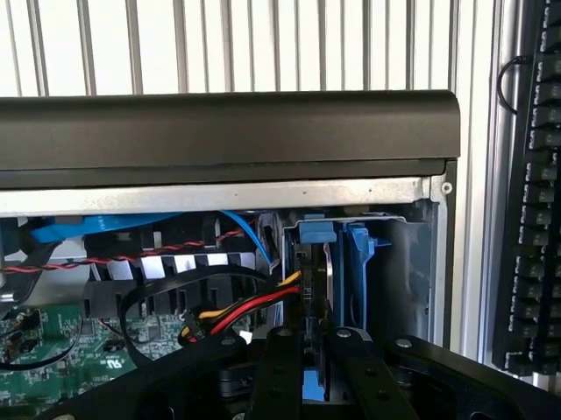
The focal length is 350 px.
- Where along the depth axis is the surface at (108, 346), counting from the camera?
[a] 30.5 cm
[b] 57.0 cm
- [a] 30.5 cm
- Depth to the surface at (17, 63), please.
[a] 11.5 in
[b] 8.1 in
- [a] 11.5 in
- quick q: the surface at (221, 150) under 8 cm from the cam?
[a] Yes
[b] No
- [b] No
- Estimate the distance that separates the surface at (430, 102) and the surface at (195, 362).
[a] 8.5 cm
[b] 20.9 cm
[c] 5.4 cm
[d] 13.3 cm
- [d] 13.3 cm
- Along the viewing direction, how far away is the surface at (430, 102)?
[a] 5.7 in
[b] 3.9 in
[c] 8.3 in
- [a] 5.7 in
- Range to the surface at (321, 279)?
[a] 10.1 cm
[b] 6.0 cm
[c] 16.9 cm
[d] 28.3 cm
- [c] 16.9 cm
